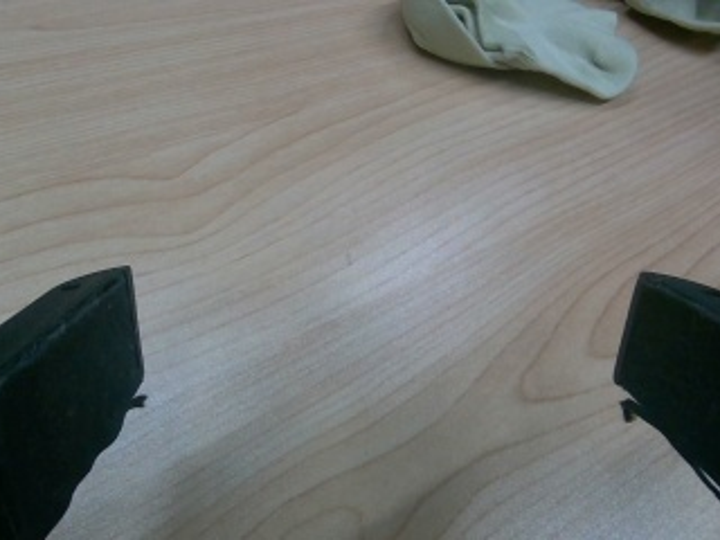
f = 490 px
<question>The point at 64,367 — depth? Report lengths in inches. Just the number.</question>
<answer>2.5</answer>
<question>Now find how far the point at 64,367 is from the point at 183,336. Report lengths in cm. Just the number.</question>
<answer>6.8</answer>
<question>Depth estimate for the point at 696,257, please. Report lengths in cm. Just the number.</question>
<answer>17.5</answer>
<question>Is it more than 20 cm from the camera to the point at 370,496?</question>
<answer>No.</answer>
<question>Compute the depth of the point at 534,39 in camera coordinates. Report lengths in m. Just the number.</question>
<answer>0.227</answer>
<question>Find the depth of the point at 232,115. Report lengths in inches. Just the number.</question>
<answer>7.3</answer>
